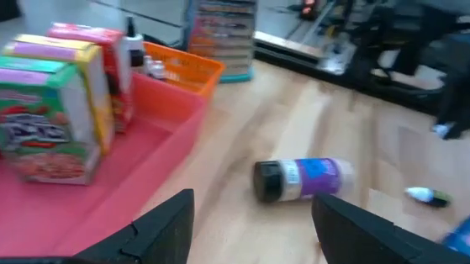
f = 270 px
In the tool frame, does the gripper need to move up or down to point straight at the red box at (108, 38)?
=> Up
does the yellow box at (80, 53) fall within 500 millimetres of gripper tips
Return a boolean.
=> True
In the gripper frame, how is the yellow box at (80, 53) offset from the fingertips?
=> 14.9 centimetres left, then 5.7 centimetres up, then 17.1 centimetres forward
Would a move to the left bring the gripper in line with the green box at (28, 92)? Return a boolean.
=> True
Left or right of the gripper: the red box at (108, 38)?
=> Left
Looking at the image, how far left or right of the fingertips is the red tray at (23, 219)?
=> 20.7 centimetres left
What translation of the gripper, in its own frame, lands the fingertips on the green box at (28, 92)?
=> 17.2 centimetres left, then 2.8 centimetres up, then 12.3 centimetres forward
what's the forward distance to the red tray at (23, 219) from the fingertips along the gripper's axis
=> Around 12.4 centimetres
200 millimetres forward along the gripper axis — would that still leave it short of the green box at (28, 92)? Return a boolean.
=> False
